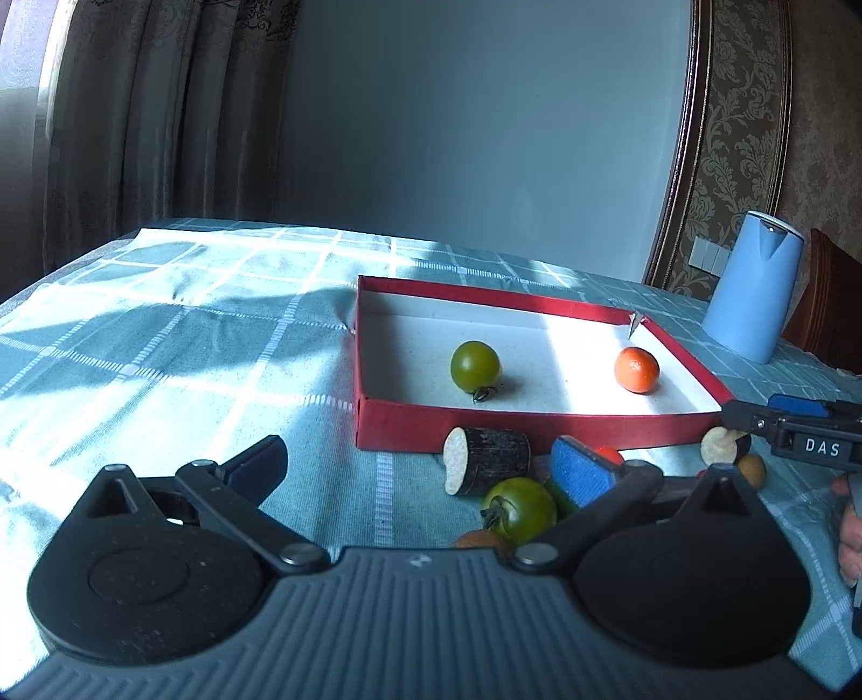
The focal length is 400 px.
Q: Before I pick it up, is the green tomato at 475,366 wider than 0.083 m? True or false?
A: False.
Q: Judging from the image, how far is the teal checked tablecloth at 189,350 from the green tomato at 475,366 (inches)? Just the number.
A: 8.0
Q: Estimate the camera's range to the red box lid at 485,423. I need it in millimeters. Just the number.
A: 206
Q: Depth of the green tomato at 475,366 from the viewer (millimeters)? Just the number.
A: 259
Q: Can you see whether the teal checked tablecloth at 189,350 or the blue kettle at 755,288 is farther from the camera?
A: blue kettle
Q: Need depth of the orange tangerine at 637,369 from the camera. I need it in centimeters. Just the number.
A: 30.7
